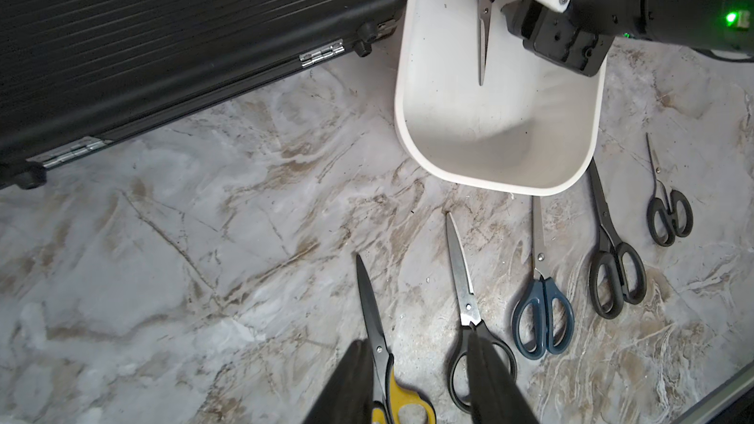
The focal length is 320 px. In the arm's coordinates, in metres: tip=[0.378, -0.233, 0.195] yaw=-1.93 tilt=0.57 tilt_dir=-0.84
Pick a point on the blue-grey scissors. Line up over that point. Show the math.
Blue-grey scissors: at (543, 291)
Going straight down, the gripper lands at: (362, 242)
Error right in the image: about 0.169 m
Error up in the image: about -0.052 m
Image right, in the arm's axes = (cos(yaw), sin(yaw)) = (cos(-1.93), sin(-1.93)) = (-0.352, -0.936)
Image up, in the arm's axes = (-sin(yaw), cos(yaw)) = (0.936, -0.352)
Move = error right * image right + error up * image up = 0.169 * (-0.352, -0.936) + (-0.052) * (0.936, -0.352) = (-0.108, -0.140) m
Goal = tip + move = (0.378, -0.233) + (-0.108, -0.140) = (0.270, -0.373) m
Length of the move = sqrt((-0.108)^2 + (-0.140)^2) = 0.177 m
Already lined up (within 0.02 m)? 0.177 >= 0.02, so no
